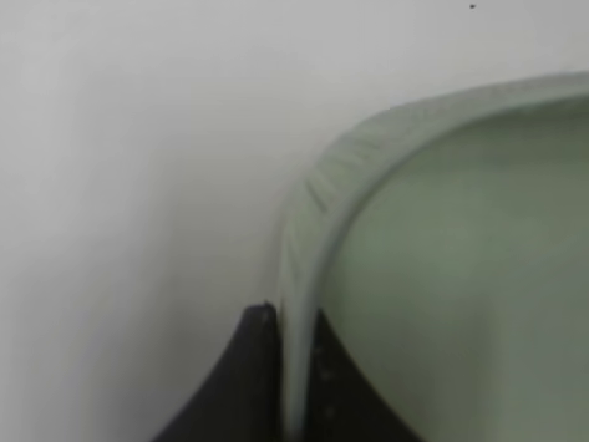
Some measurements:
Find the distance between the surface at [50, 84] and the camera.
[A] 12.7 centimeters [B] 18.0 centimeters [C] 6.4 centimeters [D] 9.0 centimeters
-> B
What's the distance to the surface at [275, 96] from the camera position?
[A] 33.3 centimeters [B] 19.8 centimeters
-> B
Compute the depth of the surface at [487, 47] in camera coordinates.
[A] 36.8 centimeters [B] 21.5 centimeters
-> B
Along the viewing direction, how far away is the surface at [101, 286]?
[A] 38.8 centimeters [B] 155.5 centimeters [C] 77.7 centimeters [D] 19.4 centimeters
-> D
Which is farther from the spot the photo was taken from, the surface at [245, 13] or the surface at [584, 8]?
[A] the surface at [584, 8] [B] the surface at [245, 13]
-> A
